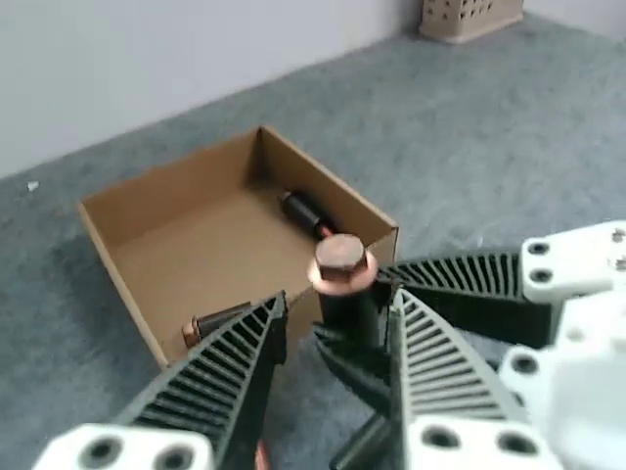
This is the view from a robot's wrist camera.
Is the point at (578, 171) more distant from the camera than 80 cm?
no
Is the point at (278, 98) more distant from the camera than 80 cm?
no
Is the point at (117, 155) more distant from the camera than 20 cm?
yes
